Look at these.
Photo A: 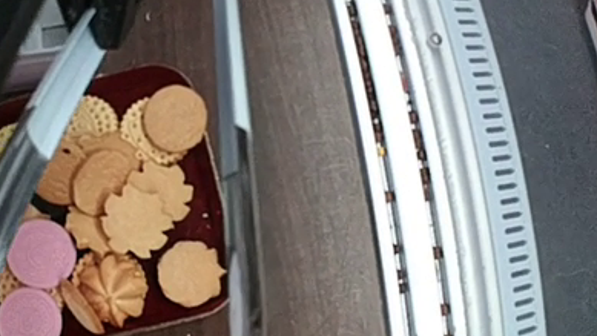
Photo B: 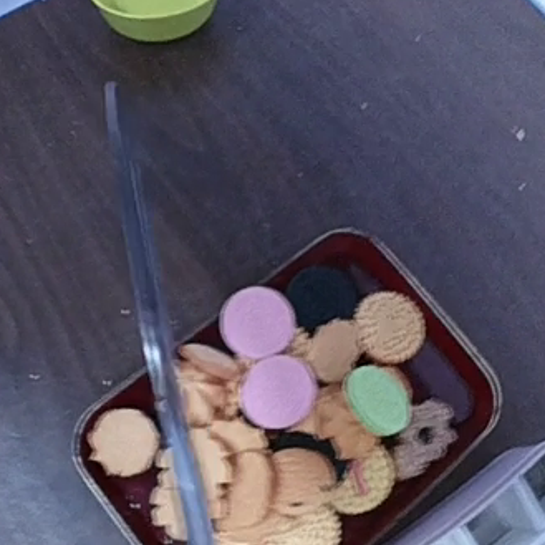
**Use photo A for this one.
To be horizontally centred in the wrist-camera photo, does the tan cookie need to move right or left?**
right

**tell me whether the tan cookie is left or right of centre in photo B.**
left

